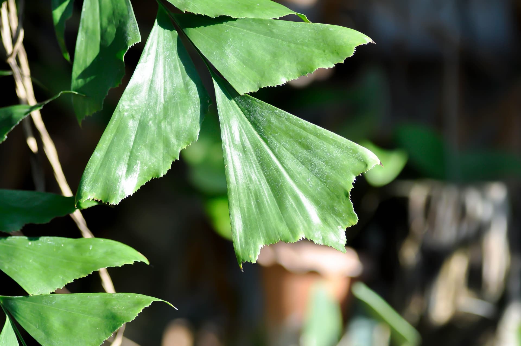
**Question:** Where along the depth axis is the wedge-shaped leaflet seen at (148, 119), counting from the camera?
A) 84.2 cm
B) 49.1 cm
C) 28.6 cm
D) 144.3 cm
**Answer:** B)

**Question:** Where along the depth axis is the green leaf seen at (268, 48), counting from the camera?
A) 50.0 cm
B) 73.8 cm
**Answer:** A)

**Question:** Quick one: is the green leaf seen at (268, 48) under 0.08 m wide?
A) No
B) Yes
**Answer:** B)

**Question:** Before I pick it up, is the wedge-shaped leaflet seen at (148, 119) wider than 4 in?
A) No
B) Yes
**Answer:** A)

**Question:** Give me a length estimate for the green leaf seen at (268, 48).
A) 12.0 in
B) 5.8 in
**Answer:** B)

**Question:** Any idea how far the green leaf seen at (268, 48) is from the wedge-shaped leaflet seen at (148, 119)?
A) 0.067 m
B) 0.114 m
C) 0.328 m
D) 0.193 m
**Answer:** B)

